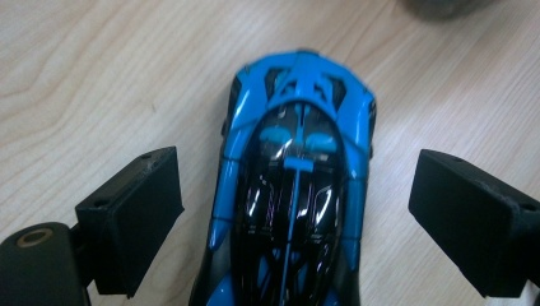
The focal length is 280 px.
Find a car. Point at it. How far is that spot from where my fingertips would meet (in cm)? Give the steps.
Where the fingertips would meet: pixel (293, 171), depth ≈ 11.4 cm
Car: pixel (282, 258), depth ≈ 10.2 cm
Forward = object depth - fingertip depth = 10.2 - 11.4 = -1.2 cm
Right of the fingertips ≈ -0.5 cm
Down from the fingertips ≈ 3.1 cm
Distance = √(forward² + right² + down²) = √((-1.2)² + (-0.5)² + 3.1²) = 3.4 cm
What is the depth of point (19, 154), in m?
0.138
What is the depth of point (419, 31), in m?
0.162
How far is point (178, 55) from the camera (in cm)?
15.3
